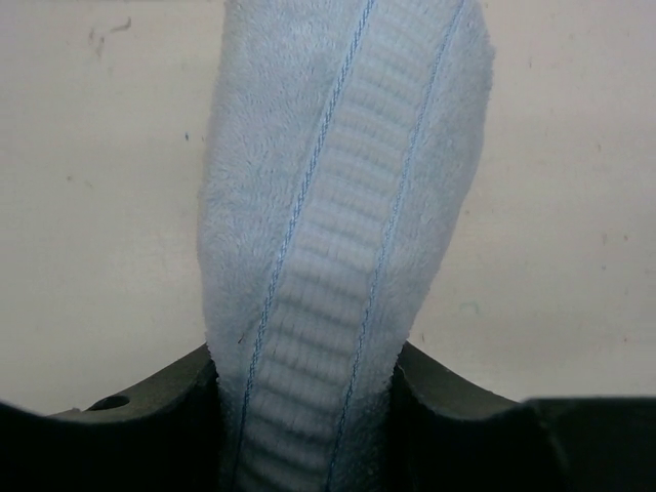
<question>How far is the point at (614,193) from where the picture was taken? Roughly is fine.</question>
<answer>27 cm</answer>
<question>Depth of the point at (595,324) from the viewer? Roughly is fine.</question>
<answer>26 cm</answer>
<question>Camera distance of the point at (379,466)? Roughly is fine.</question>
<answer>10 cm</answer>
<question>Estimate the camera's range to the point at (381,318). Roughly is fine.</question>
<answer>10 cm</answer>
